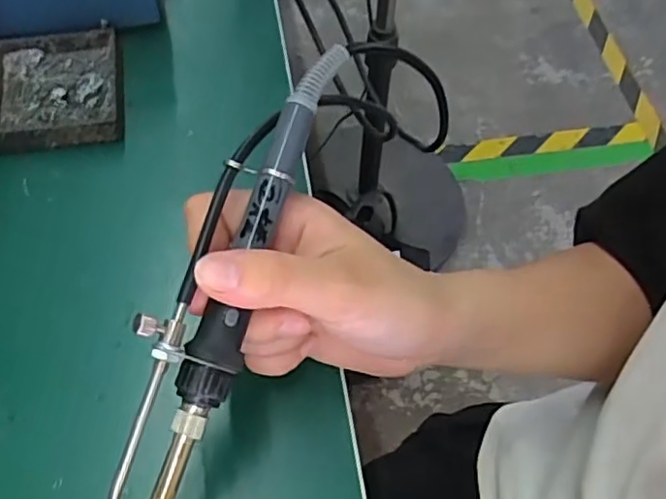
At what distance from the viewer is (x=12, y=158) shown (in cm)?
34.4

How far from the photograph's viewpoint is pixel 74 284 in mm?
314

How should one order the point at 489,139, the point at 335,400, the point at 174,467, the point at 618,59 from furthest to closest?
the point at 618,59 > the point at 489,139 > the point at 335,400 > the point at 174,467

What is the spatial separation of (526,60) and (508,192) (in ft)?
1.29

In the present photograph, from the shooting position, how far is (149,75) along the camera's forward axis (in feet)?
1.27

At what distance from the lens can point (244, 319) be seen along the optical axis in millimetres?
230

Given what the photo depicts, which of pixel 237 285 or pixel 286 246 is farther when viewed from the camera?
pixel 286 246

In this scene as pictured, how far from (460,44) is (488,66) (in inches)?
3.57

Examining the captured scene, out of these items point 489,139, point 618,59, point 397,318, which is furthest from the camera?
point 618,59

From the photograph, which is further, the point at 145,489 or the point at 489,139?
the point at 489,139

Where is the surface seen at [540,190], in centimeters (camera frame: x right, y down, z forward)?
(40.7, -11.7, 131.1)

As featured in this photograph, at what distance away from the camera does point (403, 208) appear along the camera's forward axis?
1.22 m

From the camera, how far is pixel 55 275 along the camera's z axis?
313 millimetres

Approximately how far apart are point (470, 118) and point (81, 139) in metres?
1.16

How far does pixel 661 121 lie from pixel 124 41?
1.34 meters

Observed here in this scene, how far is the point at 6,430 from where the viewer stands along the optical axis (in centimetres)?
27.0

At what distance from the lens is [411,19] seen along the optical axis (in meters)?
1.49

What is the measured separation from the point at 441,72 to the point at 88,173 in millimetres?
1215

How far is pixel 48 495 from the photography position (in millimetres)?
259

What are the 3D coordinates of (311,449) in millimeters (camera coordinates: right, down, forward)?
(-9, 85, 274)

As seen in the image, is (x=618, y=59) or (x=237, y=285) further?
(x=618, y=59)

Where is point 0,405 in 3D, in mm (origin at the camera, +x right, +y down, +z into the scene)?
(-146, 69, 275)

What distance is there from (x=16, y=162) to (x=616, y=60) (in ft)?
4.87
